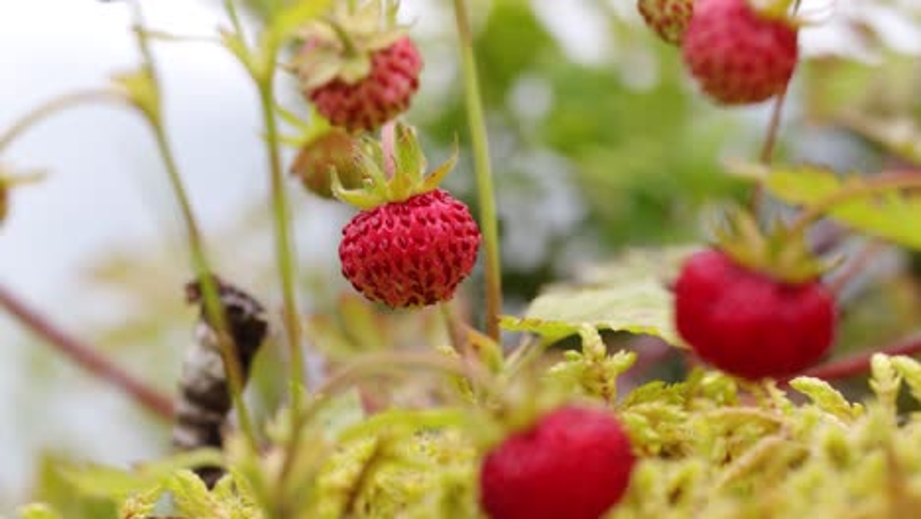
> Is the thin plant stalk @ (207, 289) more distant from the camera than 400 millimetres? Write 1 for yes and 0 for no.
0
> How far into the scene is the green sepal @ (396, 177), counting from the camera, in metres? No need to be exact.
0.19 metres
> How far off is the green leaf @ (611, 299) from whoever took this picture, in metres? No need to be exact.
0.22 metres
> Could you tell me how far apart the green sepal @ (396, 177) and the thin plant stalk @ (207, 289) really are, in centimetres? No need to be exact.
3 centimetres
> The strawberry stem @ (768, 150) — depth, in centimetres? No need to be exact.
22 centimetres
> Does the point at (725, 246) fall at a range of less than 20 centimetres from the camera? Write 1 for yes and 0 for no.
1
